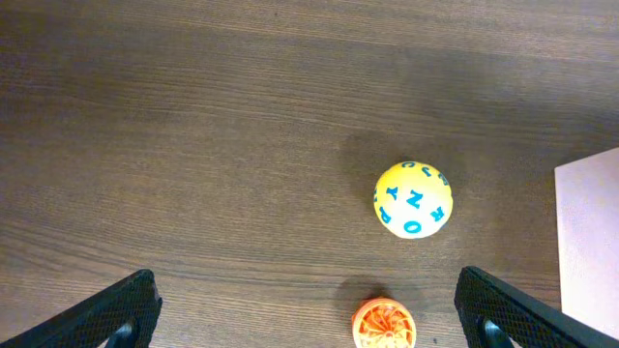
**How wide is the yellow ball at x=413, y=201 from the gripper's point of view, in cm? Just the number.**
6.2

